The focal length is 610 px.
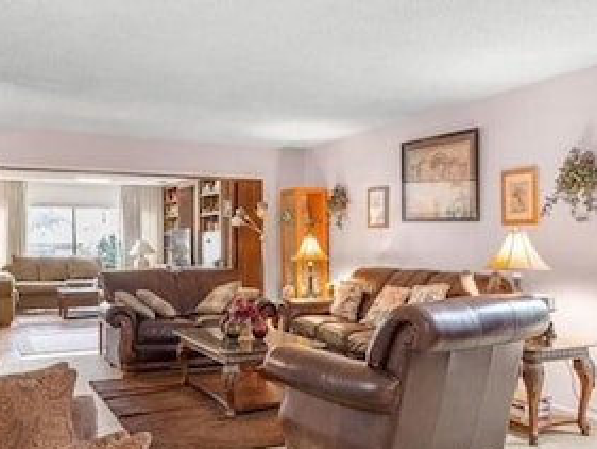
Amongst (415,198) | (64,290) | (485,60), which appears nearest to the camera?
(485,60)

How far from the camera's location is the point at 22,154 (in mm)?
6297

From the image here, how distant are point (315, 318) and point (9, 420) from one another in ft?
12.8

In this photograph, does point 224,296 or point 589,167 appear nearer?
point 589,167

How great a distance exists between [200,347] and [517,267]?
2338 millimetres

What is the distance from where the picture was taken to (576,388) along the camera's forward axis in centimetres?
425

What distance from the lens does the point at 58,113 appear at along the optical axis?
552cm

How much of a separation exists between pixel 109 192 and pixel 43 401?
10.4m

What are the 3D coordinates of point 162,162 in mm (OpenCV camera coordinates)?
(-1549, -697, 6900)

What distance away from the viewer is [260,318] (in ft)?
15.4

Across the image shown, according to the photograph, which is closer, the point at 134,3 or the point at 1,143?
the point at 134,3

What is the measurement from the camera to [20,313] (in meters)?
10.2

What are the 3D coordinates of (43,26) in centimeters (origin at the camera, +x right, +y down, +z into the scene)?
(-138, -107, 330)

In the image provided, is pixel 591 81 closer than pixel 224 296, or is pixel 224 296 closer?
pixel 591 81

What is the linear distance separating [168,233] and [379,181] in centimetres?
589

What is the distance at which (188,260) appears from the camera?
10.2m

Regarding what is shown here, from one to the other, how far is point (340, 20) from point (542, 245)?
7.73 feet

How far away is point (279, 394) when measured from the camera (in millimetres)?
4498

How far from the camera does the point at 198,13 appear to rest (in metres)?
3.13

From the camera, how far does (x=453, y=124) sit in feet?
17.7

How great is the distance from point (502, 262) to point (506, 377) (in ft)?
3.61

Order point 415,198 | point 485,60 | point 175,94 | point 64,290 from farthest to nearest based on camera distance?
point 64,290, point 415,198, point 175,94, point 485,60

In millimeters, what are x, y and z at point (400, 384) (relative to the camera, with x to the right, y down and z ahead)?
(462, 725, 2735)
